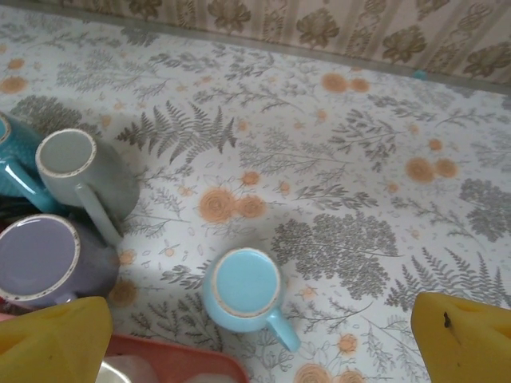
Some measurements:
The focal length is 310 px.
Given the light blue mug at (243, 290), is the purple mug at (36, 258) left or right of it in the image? left
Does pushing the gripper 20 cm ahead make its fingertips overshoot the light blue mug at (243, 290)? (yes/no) yes
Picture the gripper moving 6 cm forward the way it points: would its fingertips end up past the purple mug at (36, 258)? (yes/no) no
